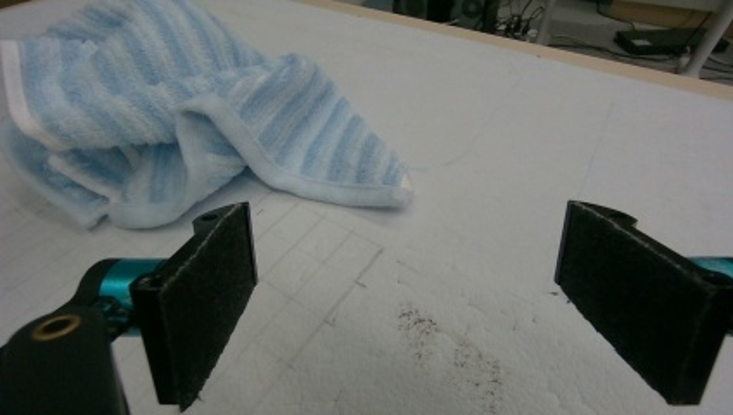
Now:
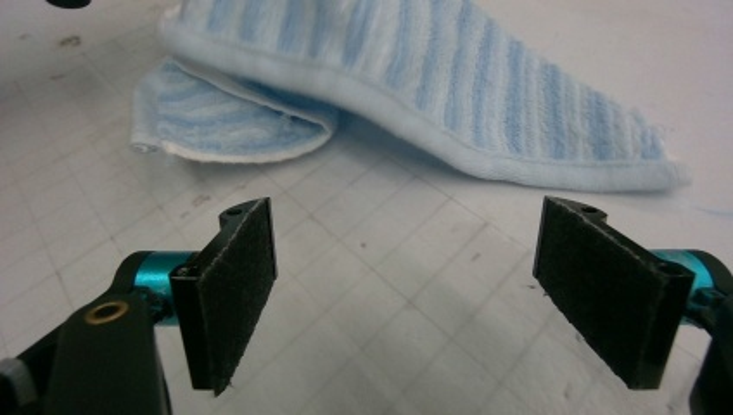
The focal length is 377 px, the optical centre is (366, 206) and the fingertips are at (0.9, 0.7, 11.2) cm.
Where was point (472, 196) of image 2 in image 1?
[268, 201]
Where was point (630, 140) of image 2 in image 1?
[379, 171]
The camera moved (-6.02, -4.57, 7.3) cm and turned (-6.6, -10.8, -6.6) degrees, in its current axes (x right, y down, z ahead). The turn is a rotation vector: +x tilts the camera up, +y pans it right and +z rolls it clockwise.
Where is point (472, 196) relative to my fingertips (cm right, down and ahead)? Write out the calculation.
Same point in image 1: (268, 201)
Lens distortion: small
Corrected for the turn = (268, 201) rotated by (6.6, 10.8, 6.6) degrees = (344, 151)
Parallax in x = 344 - 472 = -128 px
Pixels from centre = 344 - 366 = -22 px
Depth = (focal length * move right - pixels from centre * move ahead) / parallax = (377 * (-6.02) - (-22) * 7.3) / (-128) = (-2269.54 - (-160.6)) / (-128) = -2108.94 / (-128) = 16.5 cm
Right of the camera = (x - centre x) * depth / focal length = (472 - 366) * 16.5 / 377 = 4.6 cm
Down from the camera = (y - centre y) * depth / focal length = (196 - 206) * 16.5 / 377 = -0.4 cm
From the fingertips = (right, down, depth) - fingertips = (4.6, -0.4, 16.5) - (0.9, 0.7, 11.2) = (3.7, -1.1, 5.3) cm
If I closed now, would that point be between the fingertips? no
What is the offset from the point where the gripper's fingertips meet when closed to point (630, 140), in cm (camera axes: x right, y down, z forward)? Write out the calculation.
Same point in image 1: (379, 171)
Lens distortion: small
Corrected for the turn = (379, 171) rotated by (6.6, 10.8, 6.6) degrees = (459, 131)
Parallax in x = 459 - 630 = -171 px
Pixels from centre = 459 - 366 = 93 px
Depth = (focal length * move right - pixels from centre * move ahead) / parallax = (377 * (-6.02) - 93 * 7.3) / (-171) = (-2269.54 - 678.9) / (-171) = -2948.44 / (-171) = 17.2 cm
Right of the camera = (x - centre x) * depth / focal length = (630 - 366) * 17.2 / 377 = 12.0 cm
Down from the camera = (y - centre y) * depth / focal length = (140 - 206) * 17.2 / 377 = -3.0 cm
From the fingertips = (right, down, depth) - fingertips = (12.0, -3.0, 17.2) - (0.9, 0.7, 11.2) = (11.1, -3.7, 6.0) cm
If I closed now, would that point be between the fingertips? no
